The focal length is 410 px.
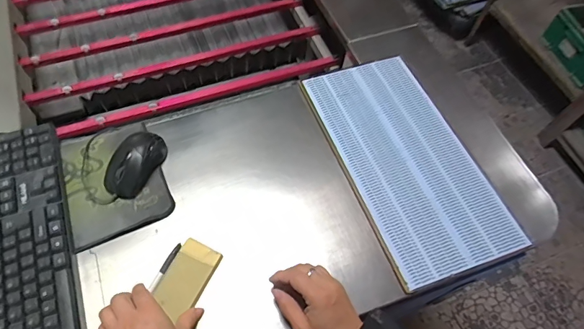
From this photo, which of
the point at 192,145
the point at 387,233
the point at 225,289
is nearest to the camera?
the point at 225,289

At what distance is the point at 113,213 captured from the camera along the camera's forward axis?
55.2cm

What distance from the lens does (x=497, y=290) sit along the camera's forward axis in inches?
58.42

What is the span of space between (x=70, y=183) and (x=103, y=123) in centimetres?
20.6

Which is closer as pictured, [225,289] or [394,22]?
[225,289]

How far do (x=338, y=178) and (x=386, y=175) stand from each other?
7.1 centimetres

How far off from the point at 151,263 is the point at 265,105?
12.39 inches

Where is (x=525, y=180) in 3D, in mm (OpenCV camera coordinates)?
(357, 27, 644)

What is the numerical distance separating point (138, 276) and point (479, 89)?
76.36 inches

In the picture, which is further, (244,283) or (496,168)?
(496,168)

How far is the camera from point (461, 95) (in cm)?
72.5

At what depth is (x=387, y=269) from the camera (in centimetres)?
53.9

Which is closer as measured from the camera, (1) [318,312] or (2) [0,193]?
(1) [318,312]

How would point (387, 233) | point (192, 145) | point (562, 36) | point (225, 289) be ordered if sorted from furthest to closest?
1. point (562, 36)
2. point (192, 145)
3. point (387, 233)
4. point (225, 289)

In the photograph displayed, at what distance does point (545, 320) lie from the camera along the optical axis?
145.3 cm

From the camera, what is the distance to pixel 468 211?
1.931 ft

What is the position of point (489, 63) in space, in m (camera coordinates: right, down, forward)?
(1.010, -0.510, 2.186)

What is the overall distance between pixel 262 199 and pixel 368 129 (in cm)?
20.3

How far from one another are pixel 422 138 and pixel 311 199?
0.678 feet

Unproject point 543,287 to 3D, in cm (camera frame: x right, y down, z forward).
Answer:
(91.3, 45.3, 151.5)

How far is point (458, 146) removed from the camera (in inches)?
25.55

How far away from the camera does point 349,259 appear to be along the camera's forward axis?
0.548 meters

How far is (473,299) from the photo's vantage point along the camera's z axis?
57.51 inches
